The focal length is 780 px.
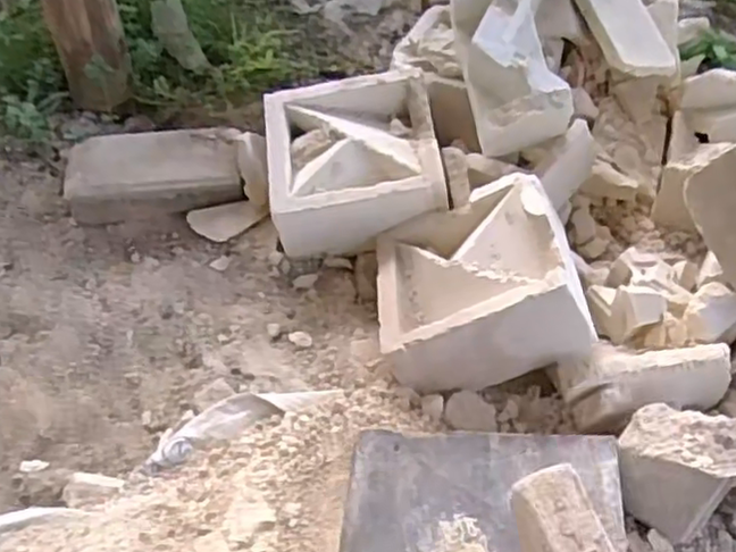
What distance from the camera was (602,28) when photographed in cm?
104.0

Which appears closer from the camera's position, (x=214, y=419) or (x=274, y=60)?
(x=214, y=419)

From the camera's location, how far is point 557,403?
803 millimetres

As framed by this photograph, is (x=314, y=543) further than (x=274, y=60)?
No

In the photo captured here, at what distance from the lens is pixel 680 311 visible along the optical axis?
0.835 metres

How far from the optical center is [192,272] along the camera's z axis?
0.962m

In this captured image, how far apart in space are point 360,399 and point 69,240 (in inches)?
17.22

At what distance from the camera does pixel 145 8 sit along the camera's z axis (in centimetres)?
115.4

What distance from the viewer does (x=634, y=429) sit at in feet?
2.373

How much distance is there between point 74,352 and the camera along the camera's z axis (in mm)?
890

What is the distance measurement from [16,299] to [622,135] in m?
0.798

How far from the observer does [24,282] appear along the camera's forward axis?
37.69 inches

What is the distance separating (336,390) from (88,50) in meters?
0.586

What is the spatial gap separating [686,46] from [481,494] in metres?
0.763

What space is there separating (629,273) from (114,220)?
24.44 inches

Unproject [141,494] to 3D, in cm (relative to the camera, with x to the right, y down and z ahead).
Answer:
(-21.1, 20.5, 74.2)

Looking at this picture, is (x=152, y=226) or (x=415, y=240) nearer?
(x=415, y=240)

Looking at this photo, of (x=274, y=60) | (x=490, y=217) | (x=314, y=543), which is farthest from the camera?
(x=274, y=60)

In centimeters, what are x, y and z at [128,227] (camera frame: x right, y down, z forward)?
(-29.0, -5.8, 99.1)

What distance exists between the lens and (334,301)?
35.99 inches

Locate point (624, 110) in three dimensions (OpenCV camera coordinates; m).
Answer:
(0.357, -0.230, 1.083)

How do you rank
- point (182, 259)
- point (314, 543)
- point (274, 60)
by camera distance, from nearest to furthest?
point (314, 543), point (182, 259), point (274, 60)

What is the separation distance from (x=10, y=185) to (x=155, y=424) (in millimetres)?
439
